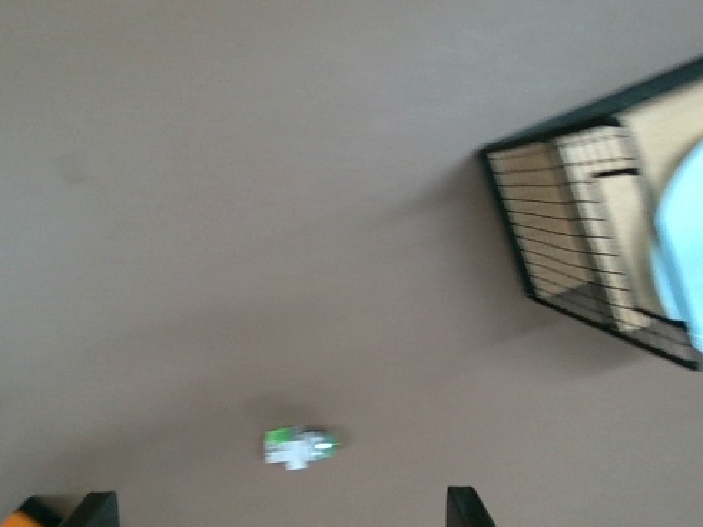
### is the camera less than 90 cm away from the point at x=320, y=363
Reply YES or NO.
YES

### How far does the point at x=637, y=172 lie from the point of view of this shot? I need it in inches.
It's 15.4 in away.

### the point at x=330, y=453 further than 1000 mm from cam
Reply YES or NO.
NO

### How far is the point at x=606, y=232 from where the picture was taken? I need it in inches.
That's 15.7 in.

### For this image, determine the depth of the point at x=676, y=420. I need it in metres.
Roughly 0.593 m from the viewpoint.

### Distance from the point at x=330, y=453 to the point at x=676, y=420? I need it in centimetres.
Roughly 36.8 cm in a straight line.

